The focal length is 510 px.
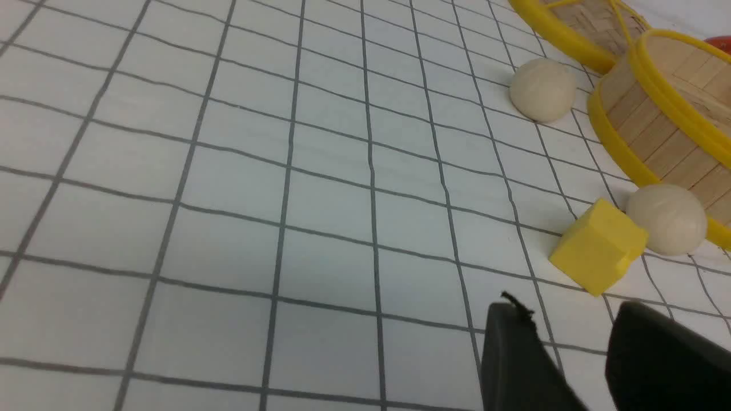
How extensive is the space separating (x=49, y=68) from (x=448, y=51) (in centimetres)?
28.9

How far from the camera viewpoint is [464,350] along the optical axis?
0.237 m

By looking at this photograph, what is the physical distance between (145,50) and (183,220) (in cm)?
11.8

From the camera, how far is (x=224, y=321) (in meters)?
0.202

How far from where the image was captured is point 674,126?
375 millimetres

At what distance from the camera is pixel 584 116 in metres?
0.447

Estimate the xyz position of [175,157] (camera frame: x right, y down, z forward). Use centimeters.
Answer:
(-9.1, -2.6, 24.5)

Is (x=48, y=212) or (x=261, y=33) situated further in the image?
(x=261, y=33)

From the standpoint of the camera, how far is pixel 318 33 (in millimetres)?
367

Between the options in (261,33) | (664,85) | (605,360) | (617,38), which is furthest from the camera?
(617,38)

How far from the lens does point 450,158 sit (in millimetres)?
330

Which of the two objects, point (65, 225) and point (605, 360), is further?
point (65, 225)

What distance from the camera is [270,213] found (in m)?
0.245

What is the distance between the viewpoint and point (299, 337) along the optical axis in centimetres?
20.9

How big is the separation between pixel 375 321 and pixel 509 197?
5.66 inches

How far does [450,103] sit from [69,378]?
29.1 cm

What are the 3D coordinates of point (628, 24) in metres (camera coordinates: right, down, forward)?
(0.282, -0.203, 0.562)

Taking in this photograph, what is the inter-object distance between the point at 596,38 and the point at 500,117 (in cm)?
21.8

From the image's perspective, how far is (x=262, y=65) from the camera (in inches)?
12.48

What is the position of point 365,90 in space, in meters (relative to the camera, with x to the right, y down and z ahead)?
(-0.002, -0.081, 0.343)

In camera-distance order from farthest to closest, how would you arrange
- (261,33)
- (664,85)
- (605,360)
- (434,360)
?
1. (664,85)
2. (261,33)
3. (434,360)
4. (605,360)

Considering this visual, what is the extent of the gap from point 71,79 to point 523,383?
25.4cm

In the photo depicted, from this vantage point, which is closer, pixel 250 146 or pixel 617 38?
pixel 250 146
